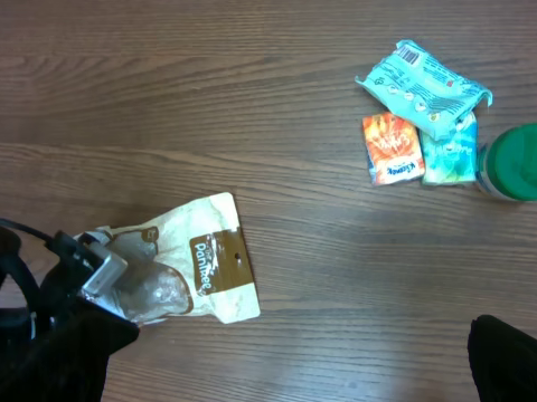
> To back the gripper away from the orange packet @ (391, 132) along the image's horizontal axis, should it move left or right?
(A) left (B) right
A
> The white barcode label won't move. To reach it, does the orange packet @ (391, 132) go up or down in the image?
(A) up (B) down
A
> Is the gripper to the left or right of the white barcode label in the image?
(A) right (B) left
B
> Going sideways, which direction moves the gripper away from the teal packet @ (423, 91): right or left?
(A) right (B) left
B
